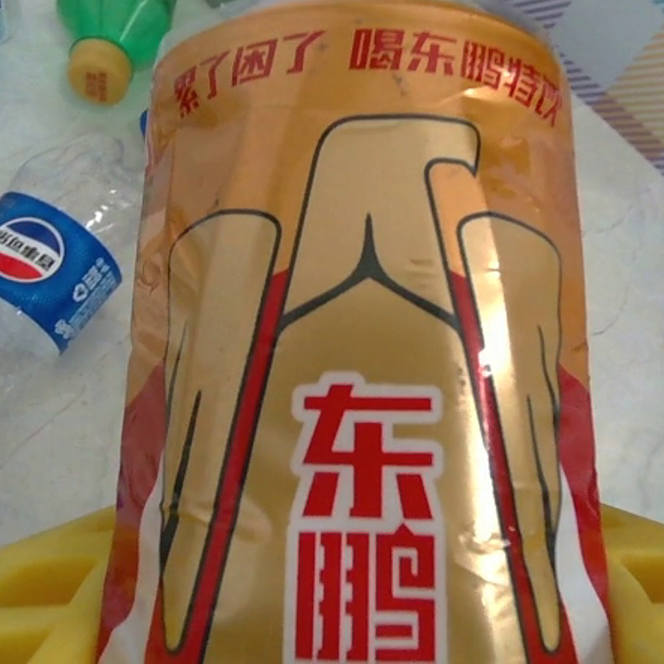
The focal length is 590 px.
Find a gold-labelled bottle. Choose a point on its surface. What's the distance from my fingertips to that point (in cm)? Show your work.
Where the fingertips would meet: pixel (353, 528), depth ≈ 9.3 cm
Gold-labelled bottle: pixel (357, 320), depth ≈ 5.2 cm
Forward = object depth - fingertip depth = 5.2 - 9.3 = -4.1 cm
Right of the fingertips ≈ 0.0 cm
Down from the fingertips ≈ -3.4 cm
Distance = √(forward² + right² + down²) = √((-4.1)² + 0.0² + (-3.4)²) = 5.3 cm
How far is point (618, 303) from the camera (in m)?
0.418
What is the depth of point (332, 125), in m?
0.055
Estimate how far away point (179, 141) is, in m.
0.063
